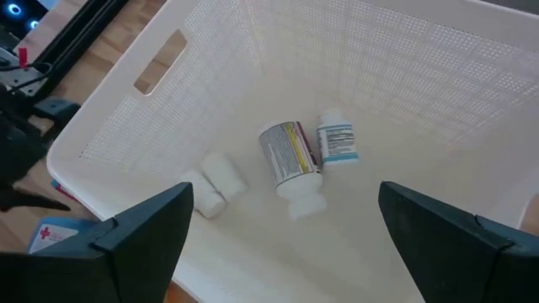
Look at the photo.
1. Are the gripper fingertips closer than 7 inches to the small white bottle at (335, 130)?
no
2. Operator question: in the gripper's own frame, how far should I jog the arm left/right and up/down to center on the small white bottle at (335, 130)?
right by 3.3 inches / down by 2.0 inches
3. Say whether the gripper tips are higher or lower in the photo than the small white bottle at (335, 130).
lower
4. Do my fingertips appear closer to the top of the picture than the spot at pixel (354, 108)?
no
